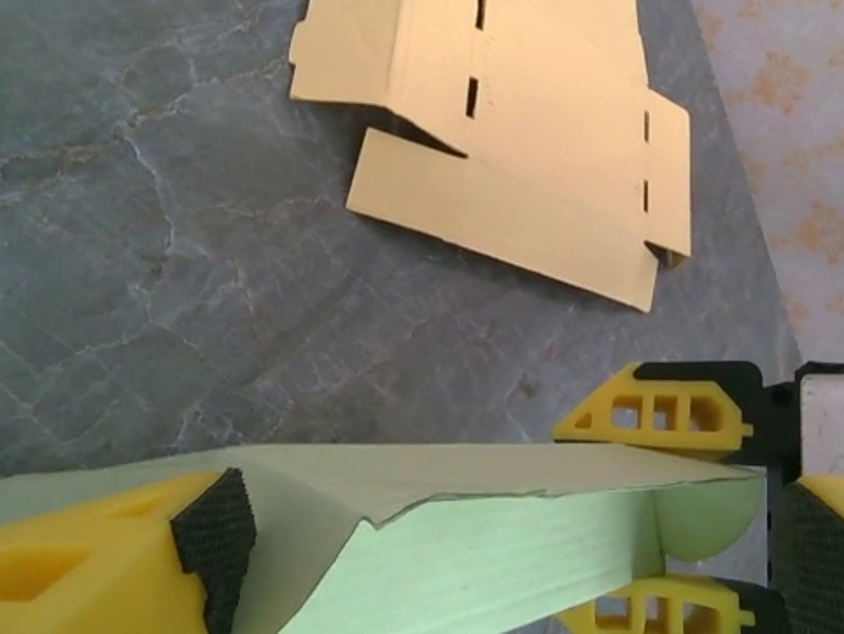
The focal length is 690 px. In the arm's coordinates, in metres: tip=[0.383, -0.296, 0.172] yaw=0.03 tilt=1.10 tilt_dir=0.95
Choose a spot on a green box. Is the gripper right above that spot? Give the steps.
Green box: pixel (478, 529)
Where the gripper would land: (92, 498)
Offset right in the image ≈ 0.037 m
Offset up in the image ≈ -0.006 m
Image right, in the arm's axes = (cos(yaw), sin(yaw)) = (cos(0.03), sin(0.03)) = (1.000, 0.030)
Image up, in the arm's axes = (-sin(yaw), cos(yaw)) = (-0.030, 1.000)
Move = offset right × image right + offset up × image up = 0.037 × (1.000, 0.030) + (-0.006) × (-0.030, 1.000) = (0.037, -0.005) m
New position = tip + move = (0.383, -0.296) + (0.037, -0.005) = (0.420, -0.301) m
Length of the move = √(0.037² + (-0.005)²) = 0.037 m
Lined up (within 0.02 m)? 0.037 ≥ 0.02, so no
